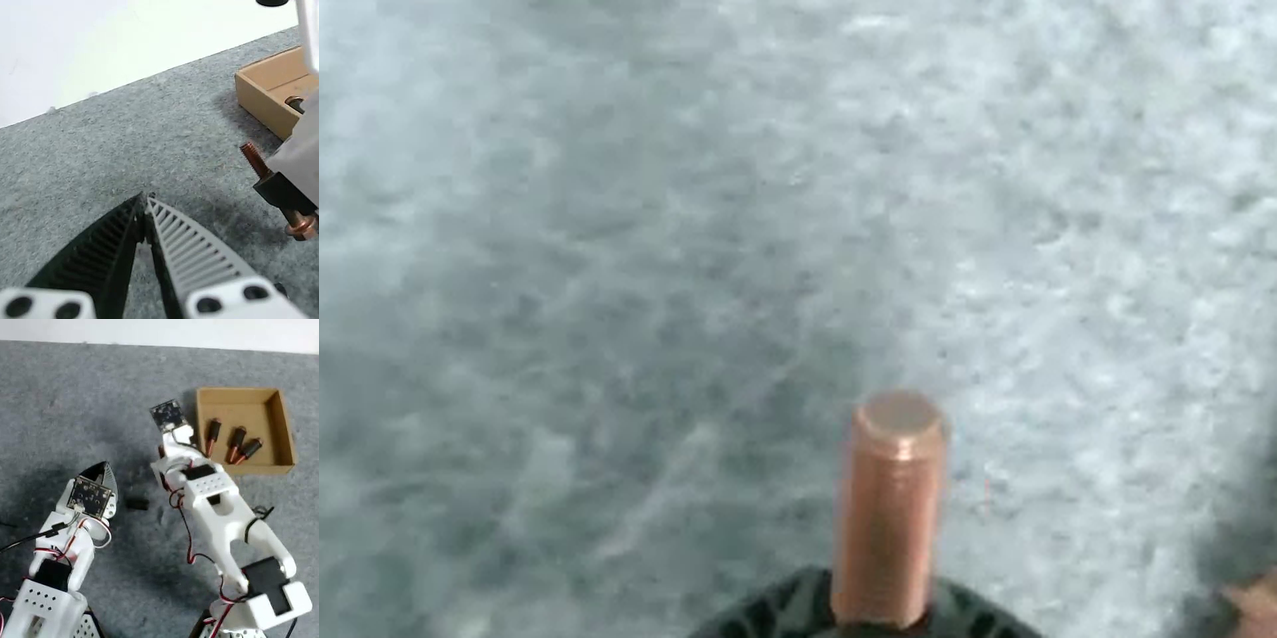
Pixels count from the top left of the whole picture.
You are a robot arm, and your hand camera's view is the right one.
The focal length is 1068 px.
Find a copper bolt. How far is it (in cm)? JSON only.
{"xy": [891, 470], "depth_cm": 9.6}
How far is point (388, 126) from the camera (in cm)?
17.2
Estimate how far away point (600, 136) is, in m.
0.174
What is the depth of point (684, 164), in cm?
17.4
